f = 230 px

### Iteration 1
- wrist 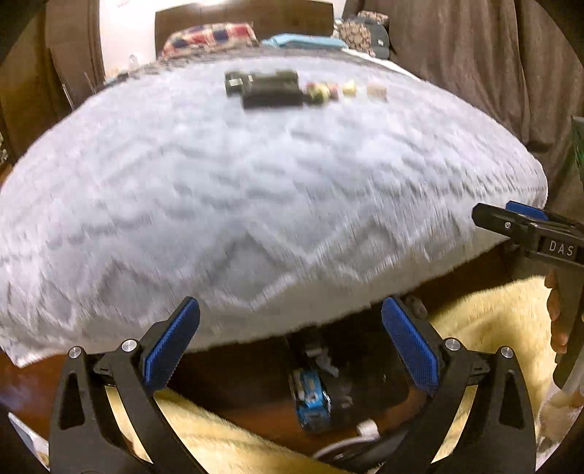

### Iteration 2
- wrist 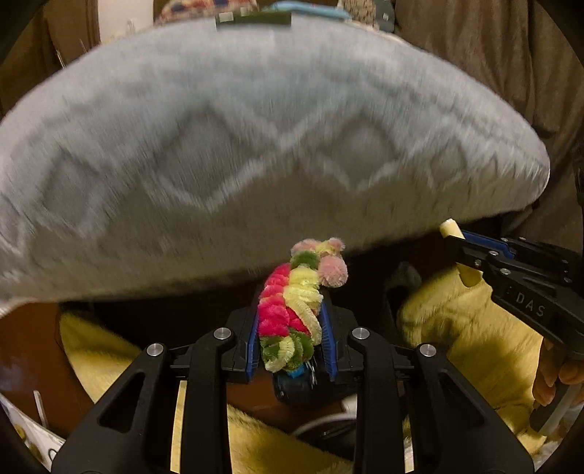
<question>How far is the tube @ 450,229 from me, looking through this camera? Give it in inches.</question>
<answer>The tube @ 450,229 sits about 6 inches away.</answer>
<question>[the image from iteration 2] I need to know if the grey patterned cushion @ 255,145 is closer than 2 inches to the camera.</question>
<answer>Nope</answer>
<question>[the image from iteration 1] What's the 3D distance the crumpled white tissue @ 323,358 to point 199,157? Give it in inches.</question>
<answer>Around 20 inches.</answer>
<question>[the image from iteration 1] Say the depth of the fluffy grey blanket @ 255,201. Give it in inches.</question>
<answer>6 inches.</answer>
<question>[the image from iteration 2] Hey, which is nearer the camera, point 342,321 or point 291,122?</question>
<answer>Point 342,321.</answer>
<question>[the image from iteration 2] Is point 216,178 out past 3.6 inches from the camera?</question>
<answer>Yep</answer>
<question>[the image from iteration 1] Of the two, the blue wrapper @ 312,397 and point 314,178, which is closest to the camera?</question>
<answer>The nearer one is point 314,178.</answer>
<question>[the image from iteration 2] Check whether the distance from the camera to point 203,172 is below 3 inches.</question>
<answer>Nope</answer>
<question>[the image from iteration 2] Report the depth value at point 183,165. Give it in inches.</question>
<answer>4 inches or so.</answer>
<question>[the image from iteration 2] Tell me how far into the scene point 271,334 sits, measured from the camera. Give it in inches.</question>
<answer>Roughly 3 inches from the viewpoint.</answer>
